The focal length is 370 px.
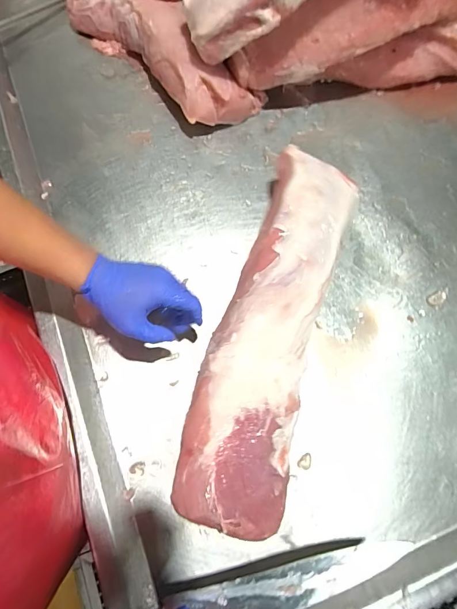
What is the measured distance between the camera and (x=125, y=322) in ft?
1.379

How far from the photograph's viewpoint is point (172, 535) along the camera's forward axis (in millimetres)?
443

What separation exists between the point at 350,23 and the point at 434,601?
766 millimetres

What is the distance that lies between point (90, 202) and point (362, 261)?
429 millimetres

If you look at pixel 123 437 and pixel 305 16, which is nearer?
pixel 123 437

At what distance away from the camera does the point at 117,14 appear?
2.111 feet

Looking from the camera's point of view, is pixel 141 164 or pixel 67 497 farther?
pixel 141 164

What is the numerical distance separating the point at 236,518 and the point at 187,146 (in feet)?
1.803

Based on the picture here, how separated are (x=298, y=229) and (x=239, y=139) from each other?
230 mm

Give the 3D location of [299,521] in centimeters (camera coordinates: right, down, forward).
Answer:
(8.8, 27.0, 46.5)

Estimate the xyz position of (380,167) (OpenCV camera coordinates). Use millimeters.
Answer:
(257, -231, 631)

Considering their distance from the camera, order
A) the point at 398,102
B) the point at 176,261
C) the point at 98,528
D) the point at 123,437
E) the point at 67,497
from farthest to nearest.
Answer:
1. the point at 398,102
2. the point at 176,261
3. the point at 123,437
4. the point at 98,528
5. the point at 67,497

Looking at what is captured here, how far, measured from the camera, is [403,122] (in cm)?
66.8

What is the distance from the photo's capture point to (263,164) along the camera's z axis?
621 millimetres

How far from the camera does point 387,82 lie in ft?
2.186

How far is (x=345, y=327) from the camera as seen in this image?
540mm

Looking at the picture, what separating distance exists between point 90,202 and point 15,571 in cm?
47.1

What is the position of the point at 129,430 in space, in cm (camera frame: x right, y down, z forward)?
(-12.8, 16.4, 48.6)

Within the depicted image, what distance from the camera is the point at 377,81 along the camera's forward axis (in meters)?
0.663

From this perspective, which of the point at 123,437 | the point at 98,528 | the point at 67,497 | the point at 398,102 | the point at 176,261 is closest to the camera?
the point at 67,497

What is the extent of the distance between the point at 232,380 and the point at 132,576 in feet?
0.797

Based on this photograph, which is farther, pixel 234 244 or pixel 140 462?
pixel 234 244

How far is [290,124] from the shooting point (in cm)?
64.8
